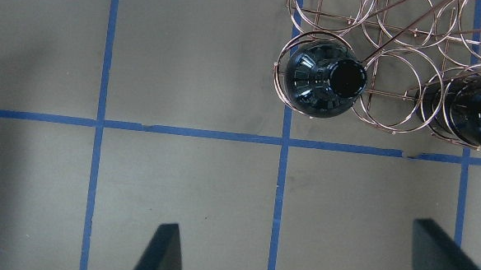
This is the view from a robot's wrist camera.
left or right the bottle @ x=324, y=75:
right
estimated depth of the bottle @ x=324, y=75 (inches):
10
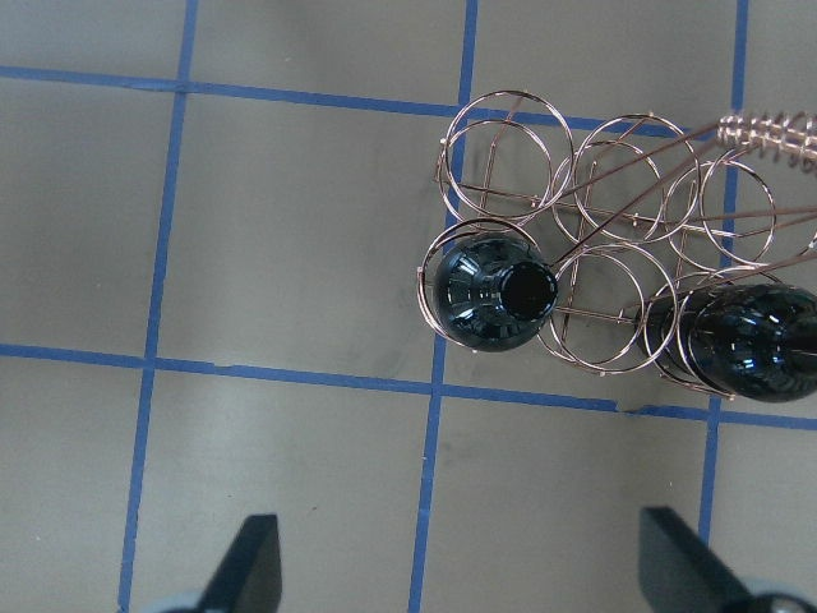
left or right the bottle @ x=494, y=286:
right
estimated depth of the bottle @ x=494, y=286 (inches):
10
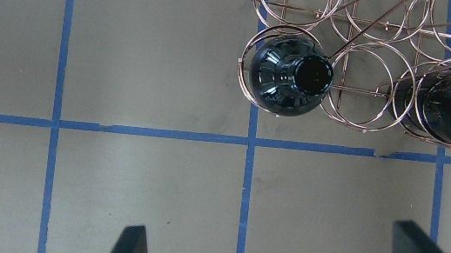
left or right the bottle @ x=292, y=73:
right
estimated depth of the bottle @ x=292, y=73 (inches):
10
